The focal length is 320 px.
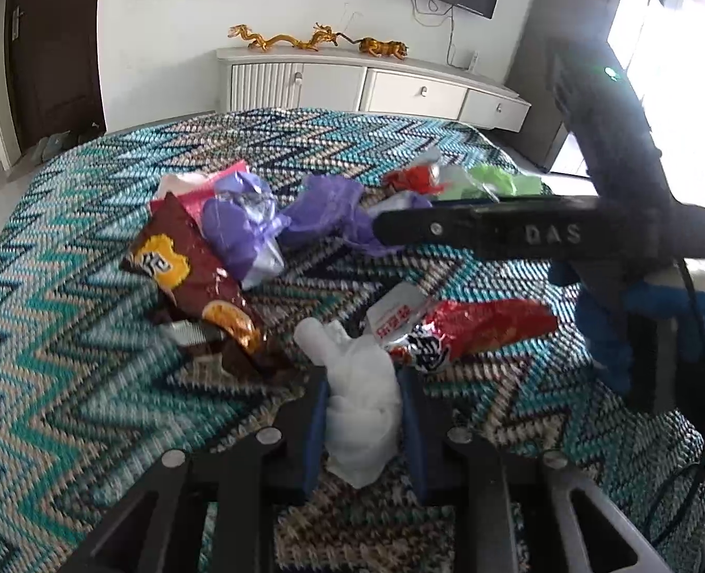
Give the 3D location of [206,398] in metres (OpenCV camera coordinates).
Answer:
(-0.064, 0.048, 0.124)

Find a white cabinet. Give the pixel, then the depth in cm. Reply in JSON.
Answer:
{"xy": [370, 86], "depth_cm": 124.8}

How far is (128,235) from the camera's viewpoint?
0.177m

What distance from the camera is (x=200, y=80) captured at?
1147 millimetres

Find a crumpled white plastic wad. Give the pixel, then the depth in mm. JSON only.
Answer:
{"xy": [363, 410], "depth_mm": 103}

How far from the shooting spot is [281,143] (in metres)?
0.278

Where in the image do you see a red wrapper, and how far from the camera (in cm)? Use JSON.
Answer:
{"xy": [484, 325], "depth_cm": 14.9}

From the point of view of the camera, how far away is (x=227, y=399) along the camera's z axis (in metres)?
0.125

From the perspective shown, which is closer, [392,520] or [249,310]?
[392,520]

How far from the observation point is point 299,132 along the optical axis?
300mm

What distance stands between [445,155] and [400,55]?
140.2 centimetres

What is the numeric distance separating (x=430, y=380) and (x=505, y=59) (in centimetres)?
238.7

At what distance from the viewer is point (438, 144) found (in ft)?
1.113

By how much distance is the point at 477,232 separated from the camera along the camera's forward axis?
0.115 metres

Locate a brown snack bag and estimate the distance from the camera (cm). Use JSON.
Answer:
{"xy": [187, 280], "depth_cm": 12.2}

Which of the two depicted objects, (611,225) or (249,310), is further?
(249,310)

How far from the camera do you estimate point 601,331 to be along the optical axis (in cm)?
13.1

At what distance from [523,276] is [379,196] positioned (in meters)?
0.127

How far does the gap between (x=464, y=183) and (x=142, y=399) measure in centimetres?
21.8

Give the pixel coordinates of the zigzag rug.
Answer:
(57,357)

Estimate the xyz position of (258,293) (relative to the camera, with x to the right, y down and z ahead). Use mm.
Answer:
(-50, 4, 165)

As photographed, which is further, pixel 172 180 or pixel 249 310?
pixel 172 180
